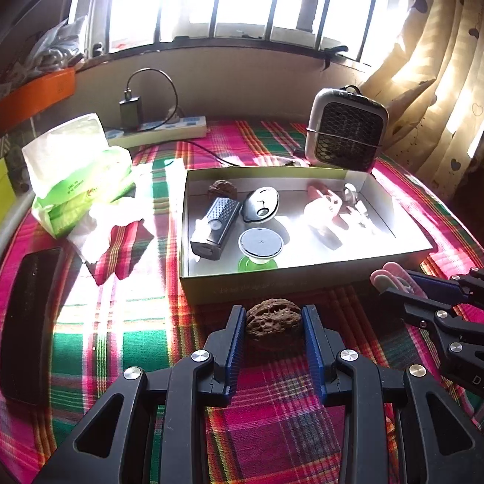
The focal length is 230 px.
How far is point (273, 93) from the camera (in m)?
0.500
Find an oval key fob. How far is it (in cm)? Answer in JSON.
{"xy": [259, 207], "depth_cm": 22.7}
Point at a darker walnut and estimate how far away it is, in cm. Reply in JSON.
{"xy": [274, 323], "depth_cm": 10.5}
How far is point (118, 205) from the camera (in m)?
0.207
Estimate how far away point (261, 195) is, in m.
0.235
